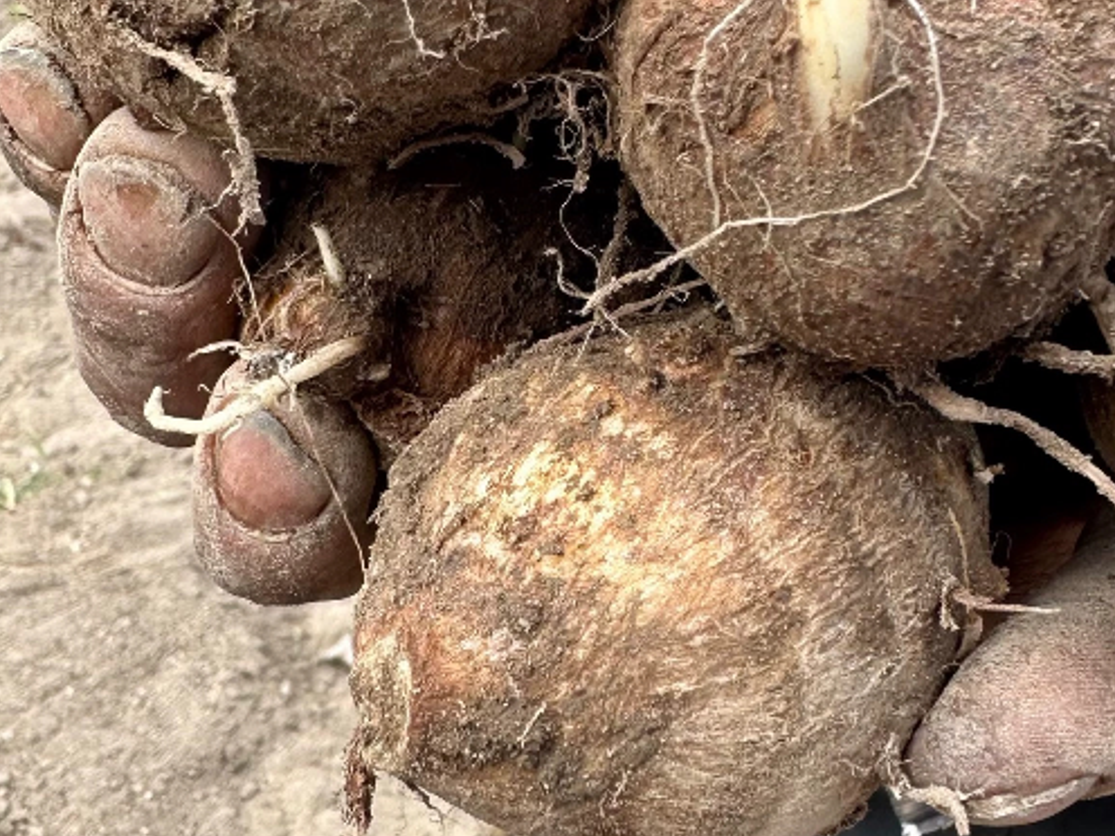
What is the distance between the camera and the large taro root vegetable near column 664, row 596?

328 mm

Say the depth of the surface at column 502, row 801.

329 mm

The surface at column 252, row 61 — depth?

327 mm

